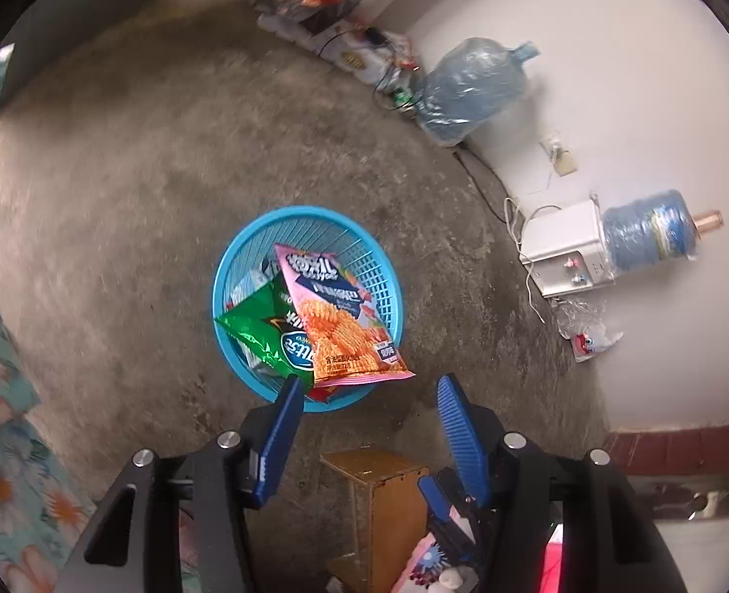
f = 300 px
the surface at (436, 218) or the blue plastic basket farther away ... surface at (436, 218)
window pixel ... Not in view
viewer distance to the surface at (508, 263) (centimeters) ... 105.0
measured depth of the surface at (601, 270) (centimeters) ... 89.9
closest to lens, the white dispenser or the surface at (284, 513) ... surface at (284, 513)
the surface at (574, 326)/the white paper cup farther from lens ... Not found
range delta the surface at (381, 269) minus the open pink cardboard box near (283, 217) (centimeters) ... Not found
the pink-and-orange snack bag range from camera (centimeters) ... 35.4
